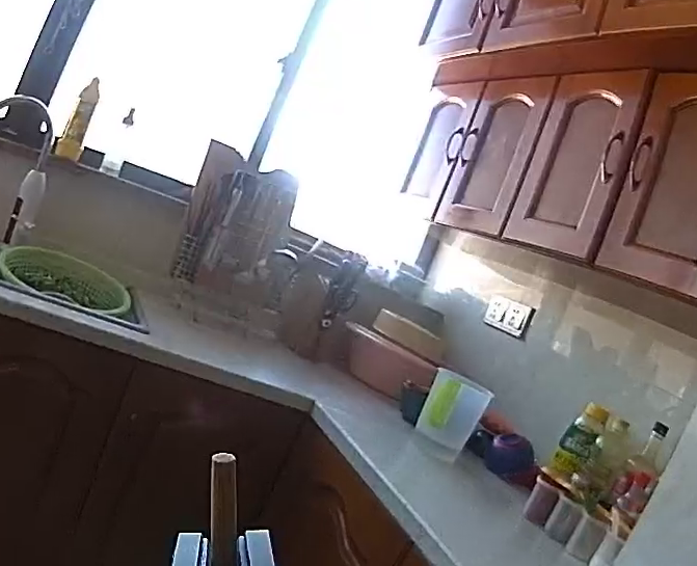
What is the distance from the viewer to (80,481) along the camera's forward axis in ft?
3.65

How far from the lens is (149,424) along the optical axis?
1.15 m

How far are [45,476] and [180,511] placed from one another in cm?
28.5

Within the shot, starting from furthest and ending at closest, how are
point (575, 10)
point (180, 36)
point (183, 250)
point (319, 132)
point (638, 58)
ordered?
1. point (319, 132)
2. point (180, 36)
3. point (183, 250)
4. point (575, 10)
5. point (638, 58)

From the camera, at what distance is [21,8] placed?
1551 millimetres

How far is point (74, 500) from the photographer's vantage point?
1117mm

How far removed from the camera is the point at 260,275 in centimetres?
154.2

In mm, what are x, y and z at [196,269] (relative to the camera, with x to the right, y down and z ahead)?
(-356, -35, 1490)

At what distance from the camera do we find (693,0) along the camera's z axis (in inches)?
36.18

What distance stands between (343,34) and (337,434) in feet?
4.35

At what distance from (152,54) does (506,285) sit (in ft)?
3.90

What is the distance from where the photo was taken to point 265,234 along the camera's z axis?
60.44 inches

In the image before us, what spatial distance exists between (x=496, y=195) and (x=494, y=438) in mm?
552

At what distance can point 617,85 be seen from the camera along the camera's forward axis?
1193 mm

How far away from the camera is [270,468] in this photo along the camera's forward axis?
125.3 centimetres

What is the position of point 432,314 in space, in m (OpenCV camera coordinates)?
(0.262, 0.091, 1.988)

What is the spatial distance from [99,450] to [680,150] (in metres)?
1.21

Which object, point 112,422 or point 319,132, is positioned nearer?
point 112,422

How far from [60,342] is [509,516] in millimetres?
858

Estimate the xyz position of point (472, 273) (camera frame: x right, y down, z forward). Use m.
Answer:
(0.380, -0.036, 1.952)

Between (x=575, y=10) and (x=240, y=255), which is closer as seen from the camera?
(x=575, y=10)

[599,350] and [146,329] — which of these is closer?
[146,329]

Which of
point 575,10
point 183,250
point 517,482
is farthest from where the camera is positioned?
point 183,250
